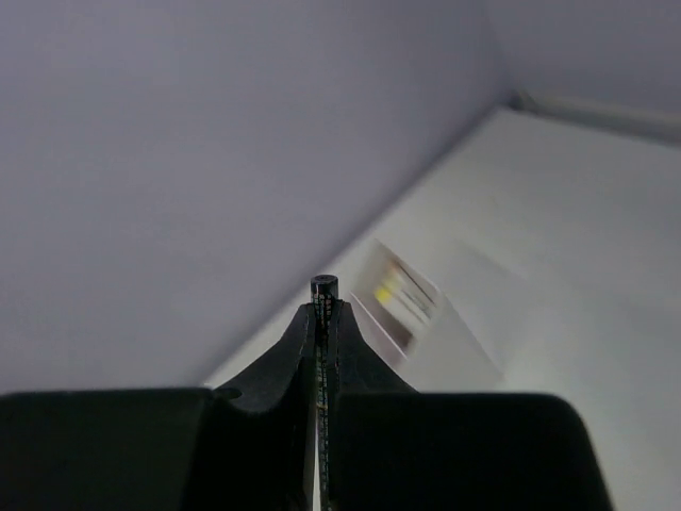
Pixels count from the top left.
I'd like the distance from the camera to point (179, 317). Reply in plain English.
The camera is 56.1 cm from point (179, 317).
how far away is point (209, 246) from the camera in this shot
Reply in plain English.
Looks like 53.0 cm.
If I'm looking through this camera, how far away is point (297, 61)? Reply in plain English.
Around 46.6 cm.
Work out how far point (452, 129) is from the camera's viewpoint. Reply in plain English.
It's about 58.4 cm away.
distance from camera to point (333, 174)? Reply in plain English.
Point (333, 174) sits about 54.7 cm away.
